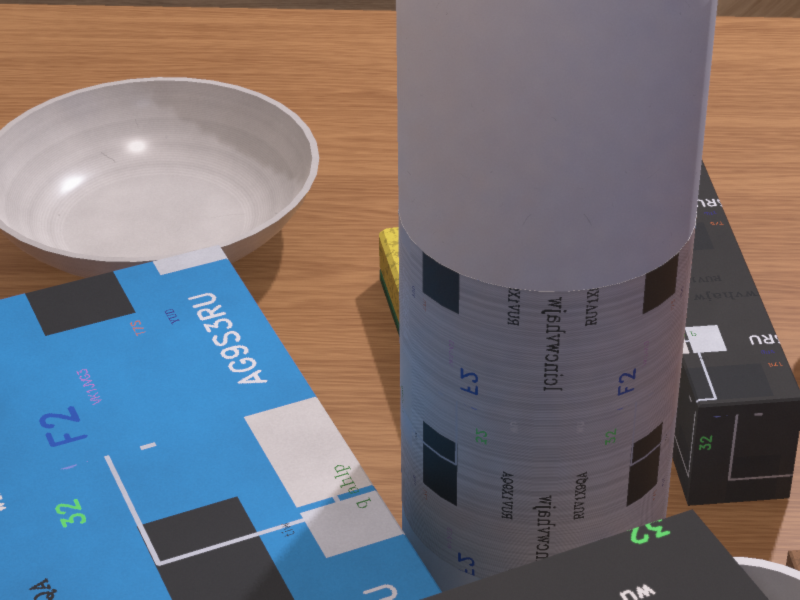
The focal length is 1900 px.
What is the Euclidean distance between the spot at column 607, row 409 and the spot at column 697, row 400 in mm? No need to be exact.

The spot at column 697, row 400 lies at a distance from the spot at column 607, row 409 of about 110 millimetres.

distance camera the spot at column 563, row 25
(Unit: mm) No need to be exact.

Along the camera's viewing axis, the spot at column 563, row 25 is 481 millimetres out.

ok so the bowl at column 151, row 173 and the spot at column 697, row 400, which one is further away from the camera in this shot

Of the bowl at column 151, row 173 and the spot at column 697, row 400, the more remote from the camera is the bowl at column 151, row 173.

